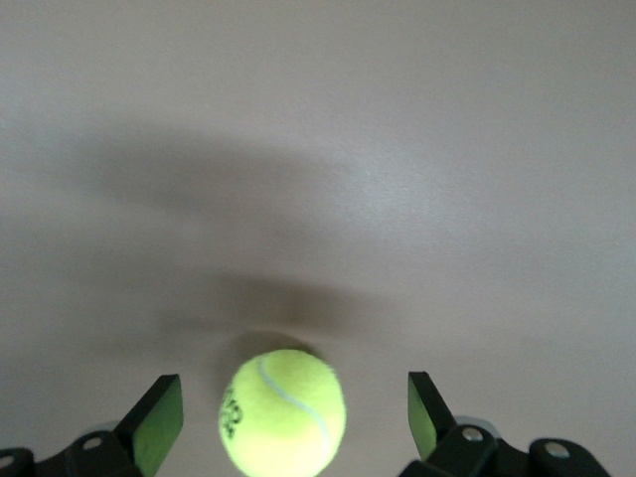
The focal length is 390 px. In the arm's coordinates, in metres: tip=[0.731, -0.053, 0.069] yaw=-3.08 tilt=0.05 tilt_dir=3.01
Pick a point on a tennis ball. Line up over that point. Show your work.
Tennis ball: at (283, 411)
Where the gripper would land: (295, 322)
Offset right in the image ≈ -0.006 m
Offset up in the image ≈ -0.029 m
Image right, in the arm's axes = (cos(yaw), sin(yaw)) = (cos(-3.08), sin(-3.08)) = (-0.998, -0.062)
Image up, in the arm's axes = (-sin(yaw), cos(yaw)) = (0.062, -0.998)
Move = offset right * image right + offset up * image up = -0.006 * (-0.998, -0.062) + (-0.029) * (0.062, -0.998) = (0.004, 0.029) m
New position = tip + move = (0.731, -0.053) + (0.004, 0.029) = (0.735, -0.024) m
Length of the move = sqrt(0.004^2 + 0.029^2) = 0.029 m
Lined up before the move (within 0.02 m)? 0.029 >= 0.02, so no
